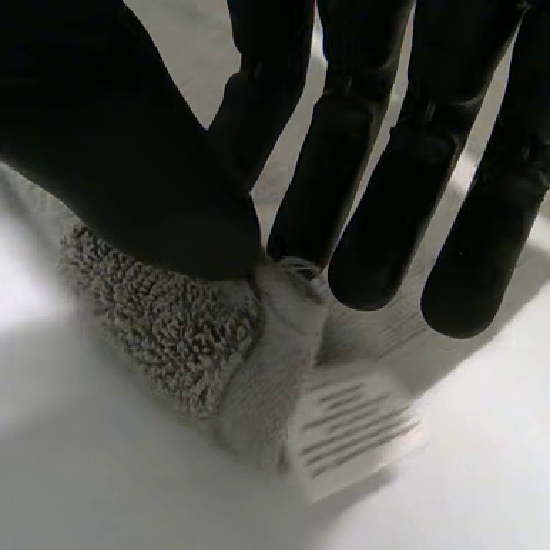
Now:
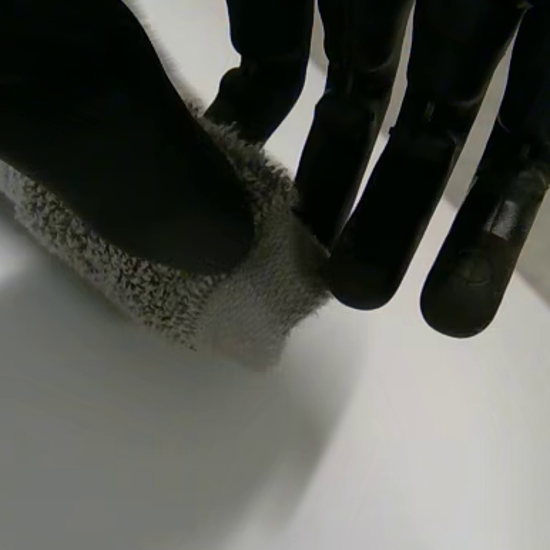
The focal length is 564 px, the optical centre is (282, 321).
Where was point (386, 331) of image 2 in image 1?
out of view
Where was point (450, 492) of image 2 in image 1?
out of view
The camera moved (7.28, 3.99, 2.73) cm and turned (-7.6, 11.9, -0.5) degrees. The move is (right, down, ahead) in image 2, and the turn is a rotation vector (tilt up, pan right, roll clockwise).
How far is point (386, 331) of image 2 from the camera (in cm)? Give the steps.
Same point in image 1: out of view, so can't triangulate
Estimated depth ≈ 26.2 cm
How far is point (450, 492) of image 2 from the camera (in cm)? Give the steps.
Same point in image 1: out of view, so can't triangulate
Estimated depth ≈ 22.6 cm
